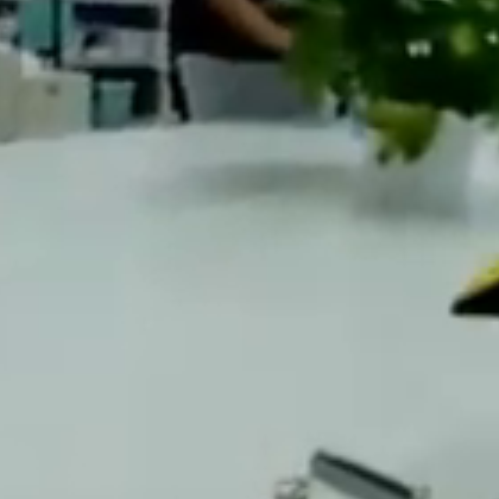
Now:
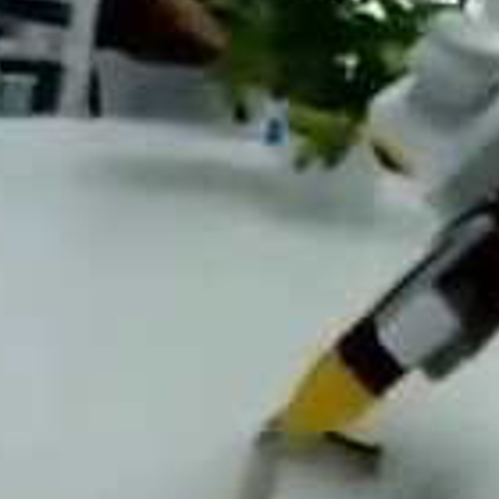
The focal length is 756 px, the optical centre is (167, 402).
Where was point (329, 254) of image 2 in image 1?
[417, 254]
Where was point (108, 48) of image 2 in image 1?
[187, 51]
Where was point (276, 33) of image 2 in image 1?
[346, 26]
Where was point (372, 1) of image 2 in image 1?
out of view
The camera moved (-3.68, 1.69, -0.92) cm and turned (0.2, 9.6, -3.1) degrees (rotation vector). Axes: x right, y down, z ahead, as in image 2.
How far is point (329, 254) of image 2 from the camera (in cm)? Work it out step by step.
Match in image 1: (417, 254)
Lens distortion: too large to triangulate
Estimated depth: about 72.8 cm
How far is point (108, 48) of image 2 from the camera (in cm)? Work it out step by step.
Match in image 1: (187, 51)
Lens distortion: too large to triangulate
Estimated depth: about 146.0 cm
